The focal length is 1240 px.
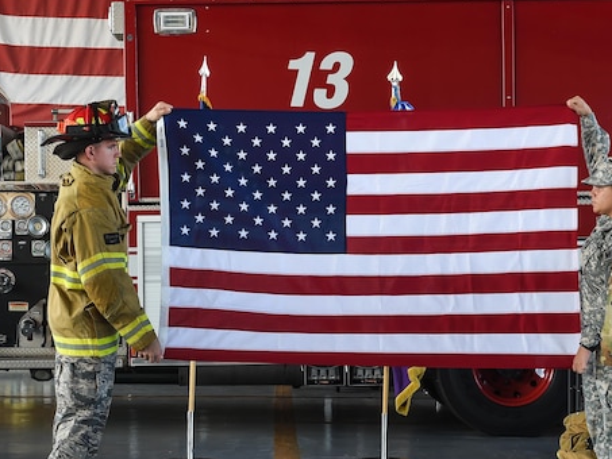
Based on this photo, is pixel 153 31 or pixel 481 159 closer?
pixel 481 159

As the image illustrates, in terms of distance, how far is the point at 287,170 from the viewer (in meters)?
7.50

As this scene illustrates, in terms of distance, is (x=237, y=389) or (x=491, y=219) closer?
(x=491, y=219)

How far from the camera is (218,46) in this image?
29.0ft

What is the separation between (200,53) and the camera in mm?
8832

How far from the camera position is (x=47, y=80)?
13473 mm

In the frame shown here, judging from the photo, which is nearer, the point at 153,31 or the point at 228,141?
the point at 228,141

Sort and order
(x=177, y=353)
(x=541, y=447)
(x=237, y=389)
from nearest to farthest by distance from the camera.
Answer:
1. (x=177, y=353)
2. (x=541, y=447)
3. (x=237, y=389)

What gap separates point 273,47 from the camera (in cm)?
883

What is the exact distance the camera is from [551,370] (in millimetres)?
8912

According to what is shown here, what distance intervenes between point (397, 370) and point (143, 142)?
8.90ft

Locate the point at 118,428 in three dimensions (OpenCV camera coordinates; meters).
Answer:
(-1.47, 1.56, 9.65)

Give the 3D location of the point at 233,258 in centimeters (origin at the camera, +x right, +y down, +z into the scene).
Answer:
(-44, 17, 739)

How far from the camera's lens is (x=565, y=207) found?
23.7ft

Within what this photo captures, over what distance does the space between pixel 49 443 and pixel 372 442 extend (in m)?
2.32

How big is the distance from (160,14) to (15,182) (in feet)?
5.20

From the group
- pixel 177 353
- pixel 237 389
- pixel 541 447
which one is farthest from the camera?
pixel 237 389

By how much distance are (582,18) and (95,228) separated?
14.7 feet

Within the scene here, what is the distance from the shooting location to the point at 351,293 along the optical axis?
7432 millimetres

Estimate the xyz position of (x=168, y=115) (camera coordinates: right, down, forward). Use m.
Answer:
(-0.82, -0.68, 7.39)

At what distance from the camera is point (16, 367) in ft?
29.0

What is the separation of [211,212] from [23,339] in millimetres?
2301

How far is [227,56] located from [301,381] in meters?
2.47
